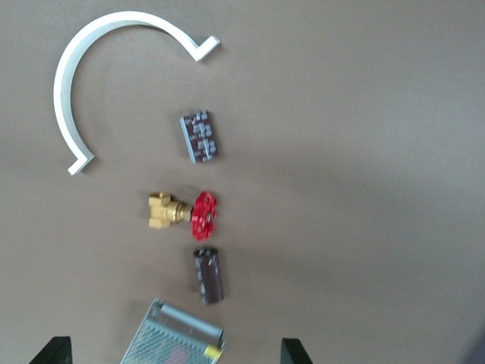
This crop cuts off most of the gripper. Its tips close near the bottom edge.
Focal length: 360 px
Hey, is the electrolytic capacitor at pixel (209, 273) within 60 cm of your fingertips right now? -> Yes
